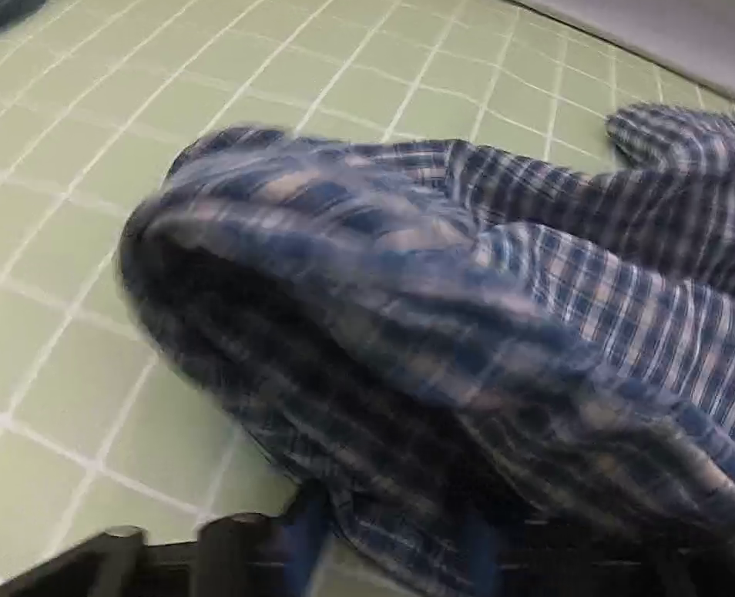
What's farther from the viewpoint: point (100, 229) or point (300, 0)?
point (300, 0)
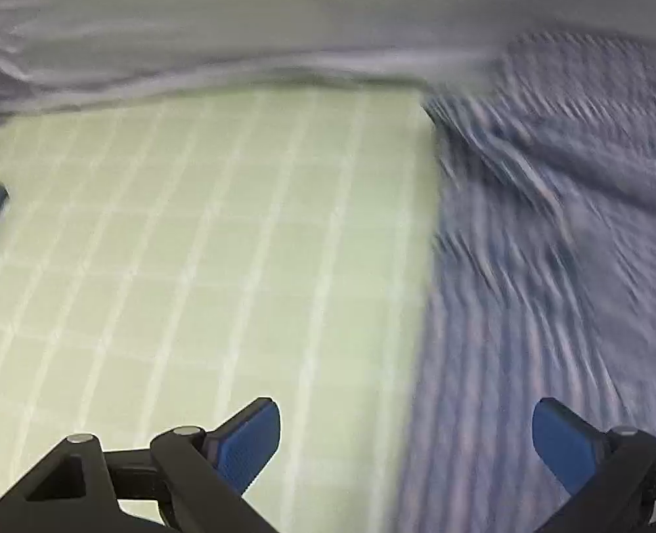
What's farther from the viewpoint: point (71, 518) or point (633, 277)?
point (633, 277)
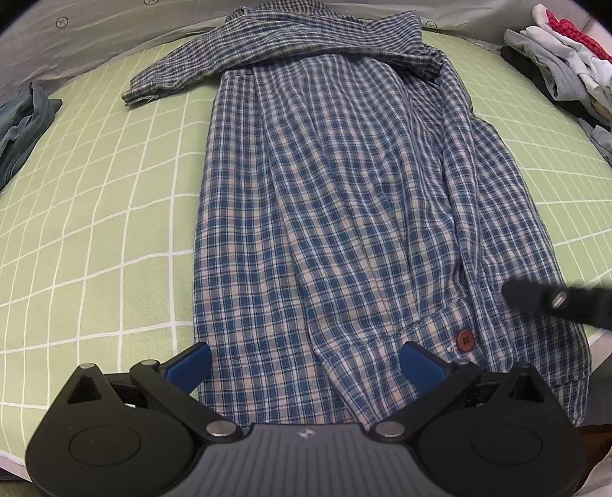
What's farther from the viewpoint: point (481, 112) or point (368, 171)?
point (481, 112)
